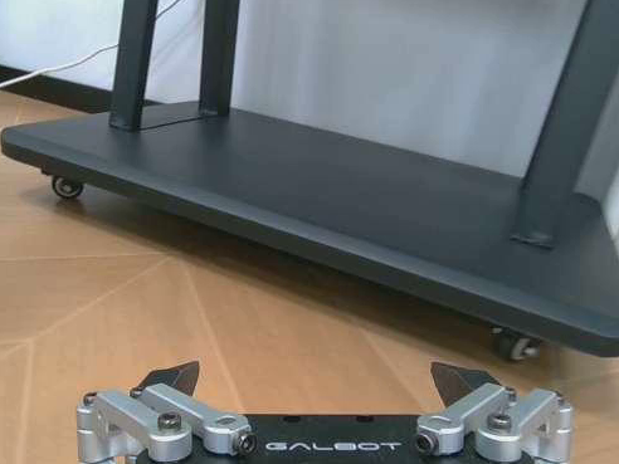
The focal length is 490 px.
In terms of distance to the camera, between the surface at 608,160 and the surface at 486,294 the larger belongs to the surface at 608,160.
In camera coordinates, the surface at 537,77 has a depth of 75.8 centimetres.
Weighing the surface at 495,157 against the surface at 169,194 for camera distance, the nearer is the surface at 169,194.
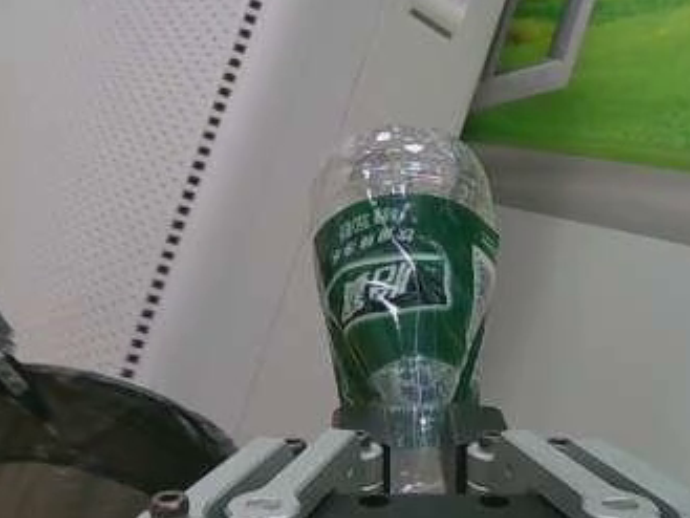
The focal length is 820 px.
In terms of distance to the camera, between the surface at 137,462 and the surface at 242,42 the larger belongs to the surface at 242,42.
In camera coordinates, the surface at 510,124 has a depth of 118.6 centimetres.
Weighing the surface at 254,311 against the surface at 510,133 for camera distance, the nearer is the surface at 254,311.
